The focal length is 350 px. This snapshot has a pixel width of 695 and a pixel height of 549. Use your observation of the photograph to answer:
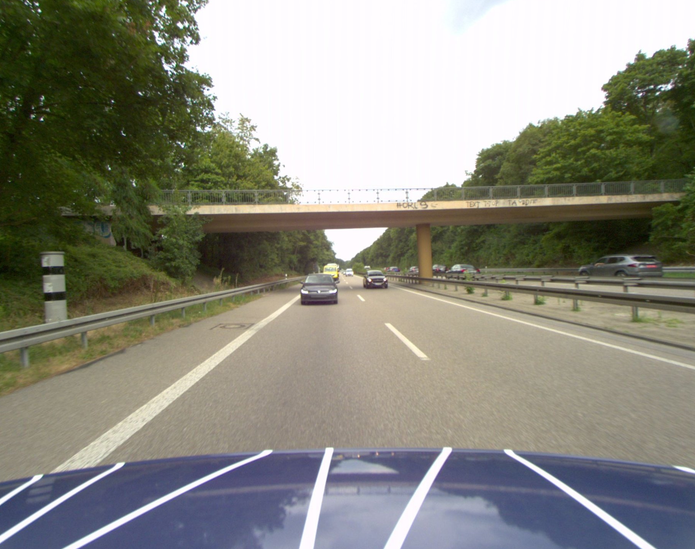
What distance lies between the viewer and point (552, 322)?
9118 millimetres

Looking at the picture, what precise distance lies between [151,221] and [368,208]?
1369 cm

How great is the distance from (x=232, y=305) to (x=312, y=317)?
20.2 ft

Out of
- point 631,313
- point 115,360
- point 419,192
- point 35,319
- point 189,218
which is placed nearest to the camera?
point 115,360

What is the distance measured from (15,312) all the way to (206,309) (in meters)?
5.73

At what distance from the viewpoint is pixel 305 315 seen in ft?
42.9

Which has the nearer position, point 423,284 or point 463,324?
point 463,324

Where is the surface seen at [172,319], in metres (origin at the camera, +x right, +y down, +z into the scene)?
(-5.76, 1.48, 11.11)

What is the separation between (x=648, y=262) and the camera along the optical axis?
17699mm

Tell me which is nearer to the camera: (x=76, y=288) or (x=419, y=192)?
(x=76, y=288)

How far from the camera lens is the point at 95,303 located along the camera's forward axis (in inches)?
490

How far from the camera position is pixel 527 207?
2763 cm

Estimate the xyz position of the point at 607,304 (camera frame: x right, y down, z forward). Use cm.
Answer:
(759, 89, 1061)

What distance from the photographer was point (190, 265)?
68.7 ft

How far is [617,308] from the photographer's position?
987cm

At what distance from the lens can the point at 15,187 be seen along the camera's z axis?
30.3ft

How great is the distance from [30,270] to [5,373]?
7.51m

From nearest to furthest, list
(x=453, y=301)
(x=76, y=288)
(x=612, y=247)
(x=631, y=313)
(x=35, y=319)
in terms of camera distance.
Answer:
(x=631, y=313)
(x=35, y=319)
(x=76, y=288)
(x=453, y=301)
(x=612, y=247)

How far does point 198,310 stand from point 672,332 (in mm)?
14243

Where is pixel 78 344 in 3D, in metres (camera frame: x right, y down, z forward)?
(-5.79, 1.50, 7.18)

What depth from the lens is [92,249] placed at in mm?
13961

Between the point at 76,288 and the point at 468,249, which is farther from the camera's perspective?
the point at 468,249

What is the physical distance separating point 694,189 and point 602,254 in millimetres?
9736
